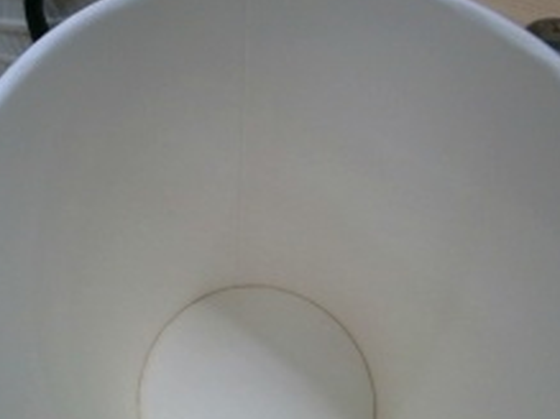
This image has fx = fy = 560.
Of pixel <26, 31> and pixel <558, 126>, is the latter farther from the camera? no
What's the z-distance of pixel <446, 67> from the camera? about 8.0 cm
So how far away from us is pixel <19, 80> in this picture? about 6.4 cm
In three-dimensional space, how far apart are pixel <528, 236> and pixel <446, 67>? about 2.6 cm
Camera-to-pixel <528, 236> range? about 7.9 cm
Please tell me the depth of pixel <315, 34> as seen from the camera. about 8.1 cm
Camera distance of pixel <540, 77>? about 7.5 cm
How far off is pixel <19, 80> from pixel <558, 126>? about 6.8 cm
